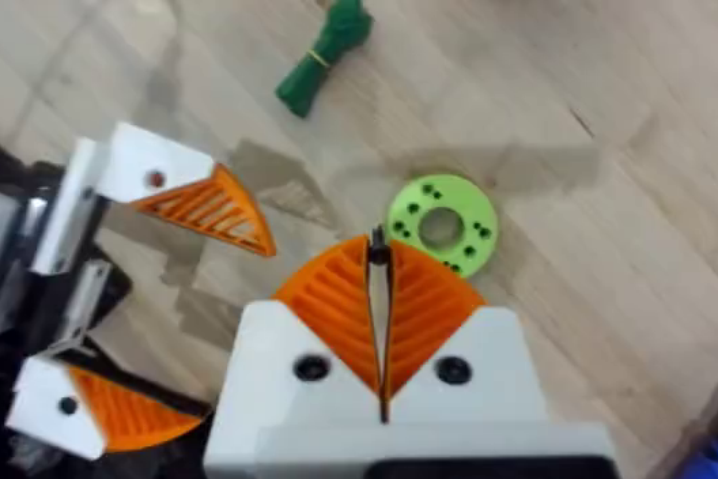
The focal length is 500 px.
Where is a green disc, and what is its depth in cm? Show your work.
Location: (442, 203)
Edges: (398, 194), (494, 243)
Span in the image = √((494 − 398)² + (243 − 194)²) = 108 px
Real span ≈ 8.7 cm
Distance from the camera = focal length × real span / span in the image = 500 × 8.7 / 108 = 40.3 cm
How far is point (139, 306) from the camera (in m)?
0.457
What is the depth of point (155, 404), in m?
0.275
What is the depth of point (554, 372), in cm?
43.4
